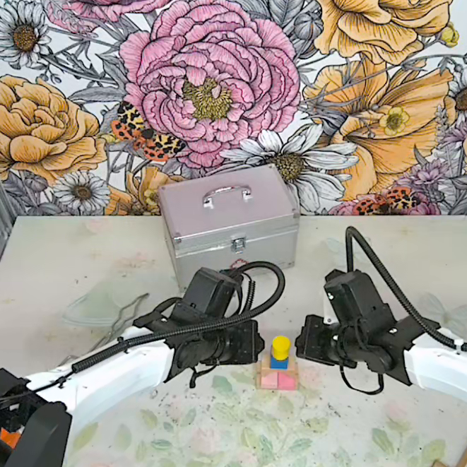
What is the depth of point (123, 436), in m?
0.91
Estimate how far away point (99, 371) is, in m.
0.54
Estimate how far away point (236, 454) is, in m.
0.89
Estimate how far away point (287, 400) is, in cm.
95.1
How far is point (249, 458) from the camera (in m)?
0.89
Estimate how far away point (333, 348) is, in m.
0.78
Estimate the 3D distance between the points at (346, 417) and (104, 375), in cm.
52.1
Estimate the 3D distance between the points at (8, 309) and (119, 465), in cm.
40.5
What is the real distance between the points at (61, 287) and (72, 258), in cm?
7.4
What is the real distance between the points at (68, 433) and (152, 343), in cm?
15.3
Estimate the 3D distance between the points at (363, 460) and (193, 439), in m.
0.28
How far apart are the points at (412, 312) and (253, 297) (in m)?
0.22
